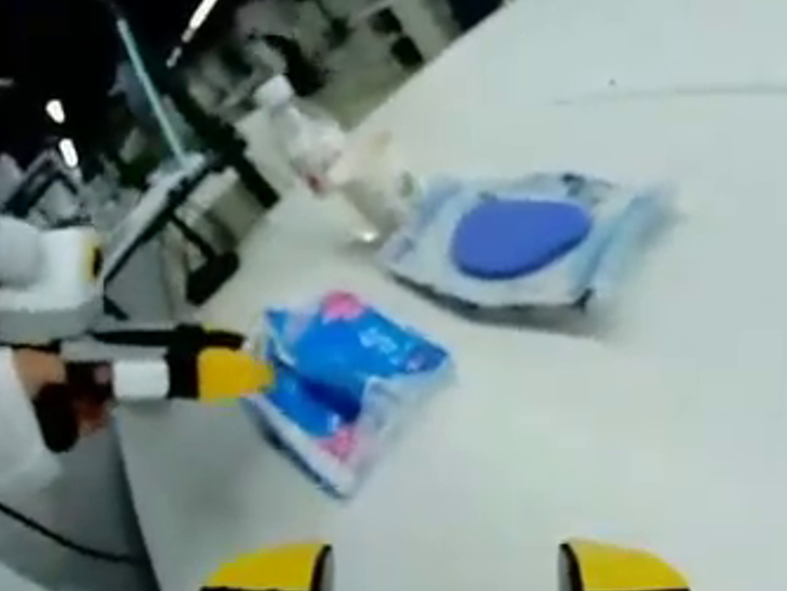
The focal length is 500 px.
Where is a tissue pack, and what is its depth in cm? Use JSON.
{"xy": [347, 373], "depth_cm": 29.0}
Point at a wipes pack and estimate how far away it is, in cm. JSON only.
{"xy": [519, 238], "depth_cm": 31.6}
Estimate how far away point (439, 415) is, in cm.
27.3
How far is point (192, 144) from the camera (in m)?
0.62
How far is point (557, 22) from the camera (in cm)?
66.2
